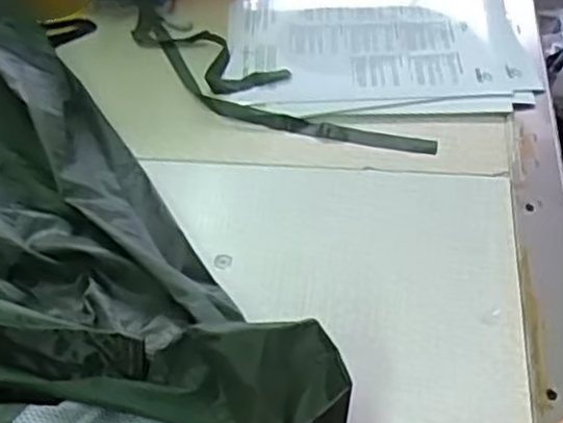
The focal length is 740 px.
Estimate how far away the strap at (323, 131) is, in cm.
74.5
